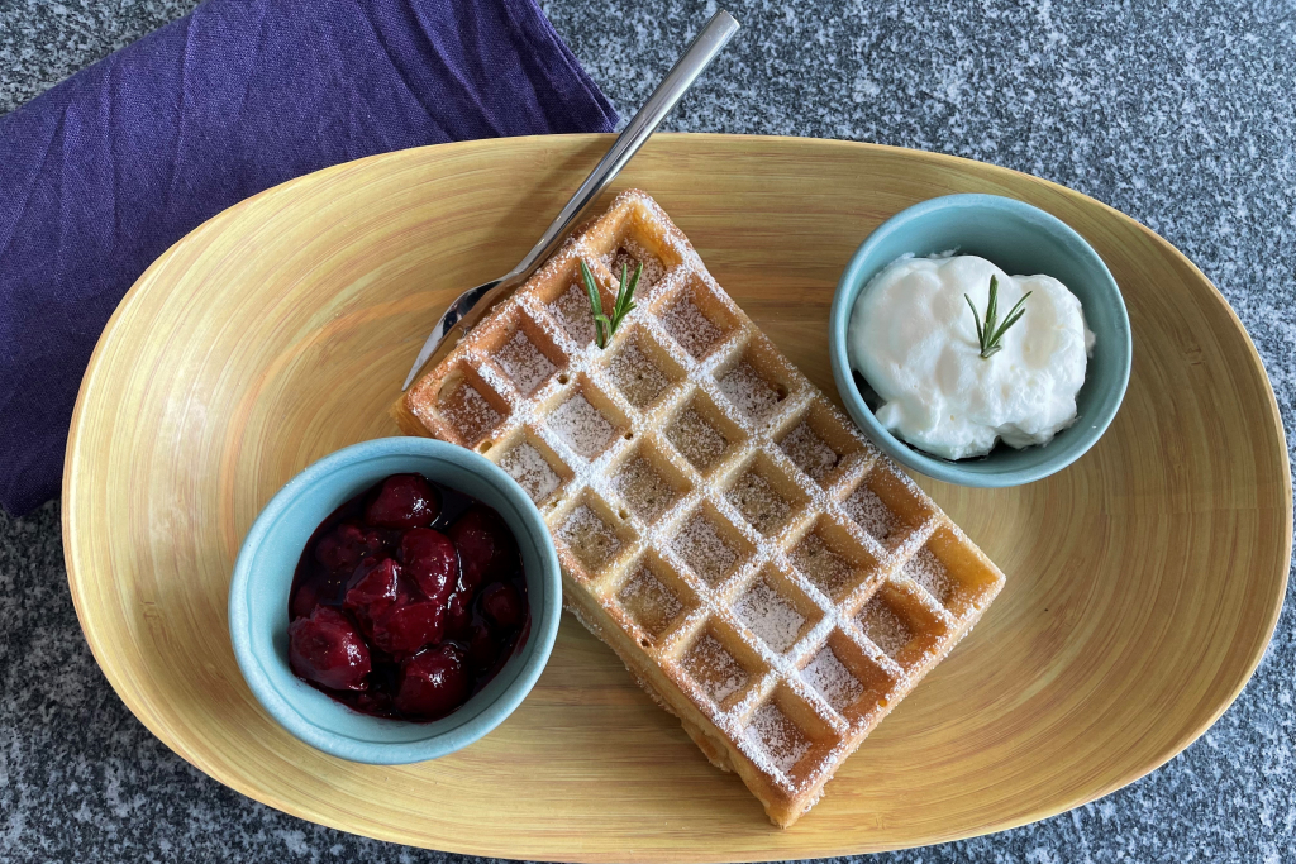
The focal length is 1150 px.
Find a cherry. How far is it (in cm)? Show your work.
Position in the image: (328, 650)
Edges: (294, 621), (367, 685)
Apparent span = √((367 - 294)² + (685 - 621)²) = 97 px
Real span ≈ 2.7 cm
Depth = focal length · real span / apparent span = 1150 · 2.7 / 97 = 32.0 cm
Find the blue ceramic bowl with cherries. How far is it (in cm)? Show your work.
Position in the image: (395, 601)
Edges: (258, 700), (530, 500)
Apparent span = √((530 - 258)² + (700 - 500)²) = 338 px
Real span ≈ 9.7 cm
Depth = focal length · real span / apparent span = 1150 · 9.7 / 338 = 33.0 cm
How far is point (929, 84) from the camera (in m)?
0.45
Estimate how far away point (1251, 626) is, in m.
0.39
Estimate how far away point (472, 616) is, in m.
0.34
